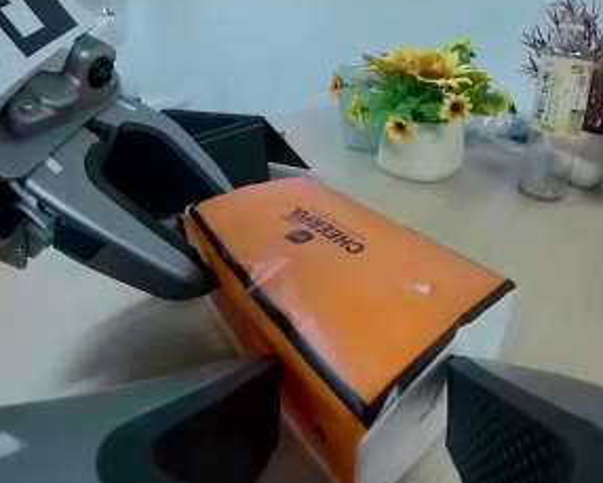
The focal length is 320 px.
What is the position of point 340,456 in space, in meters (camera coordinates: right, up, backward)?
(0.009, -0.067, -0.090)

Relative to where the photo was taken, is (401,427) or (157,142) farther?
(157,142)

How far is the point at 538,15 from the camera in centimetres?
49.6

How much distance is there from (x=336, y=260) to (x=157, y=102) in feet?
5.097

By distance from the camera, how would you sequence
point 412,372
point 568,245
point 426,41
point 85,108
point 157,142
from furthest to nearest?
point 426,41
point 568,245
point 157,142
point 85,108
point 412,372

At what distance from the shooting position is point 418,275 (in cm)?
9.8

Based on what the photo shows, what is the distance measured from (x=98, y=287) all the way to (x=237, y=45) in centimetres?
175.0

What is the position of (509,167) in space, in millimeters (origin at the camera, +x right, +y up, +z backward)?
(308, 107, -400)

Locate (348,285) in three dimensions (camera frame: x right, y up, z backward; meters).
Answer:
(0.015, -0.014, -0.101)

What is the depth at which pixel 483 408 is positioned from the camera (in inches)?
2.64

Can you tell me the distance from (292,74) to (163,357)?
1.402 meters

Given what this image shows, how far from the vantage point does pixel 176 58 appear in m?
2.325

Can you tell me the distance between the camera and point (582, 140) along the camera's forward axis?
0.977ft

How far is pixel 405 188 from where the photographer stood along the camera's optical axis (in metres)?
0.373

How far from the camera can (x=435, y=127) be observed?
1.121ft

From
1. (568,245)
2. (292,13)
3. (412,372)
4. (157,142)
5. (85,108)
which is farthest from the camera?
(292,13)

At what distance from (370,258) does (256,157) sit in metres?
0.267

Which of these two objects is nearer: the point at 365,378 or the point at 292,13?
the point at 365,378

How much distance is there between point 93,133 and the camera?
0.535 ft

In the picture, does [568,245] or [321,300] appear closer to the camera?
[321,300]

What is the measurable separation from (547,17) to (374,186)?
647mm

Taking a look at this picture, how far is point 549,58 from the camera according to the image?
0.791ft

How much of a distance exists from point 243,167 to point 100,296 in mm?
181
